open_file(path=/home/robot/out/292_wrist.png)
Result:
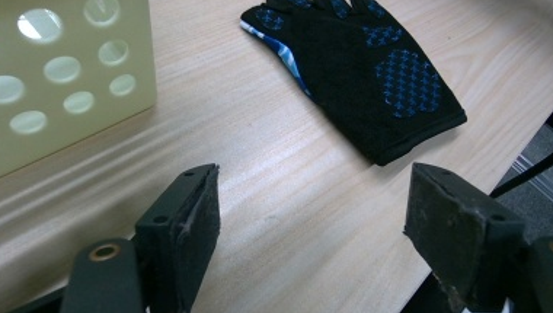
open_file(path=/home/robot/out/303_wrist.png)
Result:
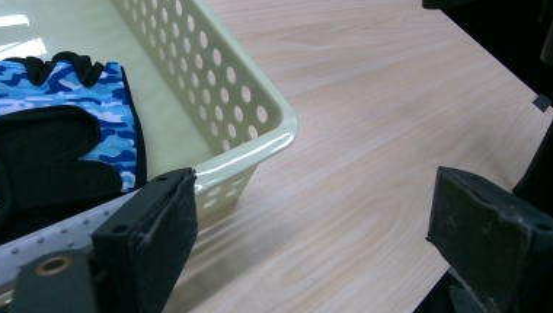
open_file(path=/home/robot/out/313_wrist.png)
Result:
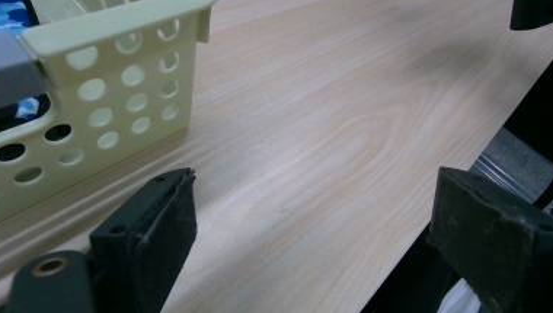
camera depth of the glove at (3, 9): 165 mm.
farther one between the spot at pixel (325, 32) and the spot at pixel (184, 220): The spot at pixel (325, 32).
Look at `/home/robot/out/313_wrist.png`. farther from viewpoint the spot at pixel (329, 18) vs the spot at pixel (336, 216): The spot at pixel (329, 18).
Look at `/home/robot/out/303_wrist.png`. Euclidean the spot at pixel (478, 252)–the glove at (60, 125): 200 mm.
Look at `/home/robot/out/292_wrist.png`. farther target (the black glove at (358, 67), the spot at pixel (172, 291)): The black glove at (358, 67).
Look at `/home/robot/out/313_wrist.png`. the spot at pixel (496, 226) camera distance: 68 mm.
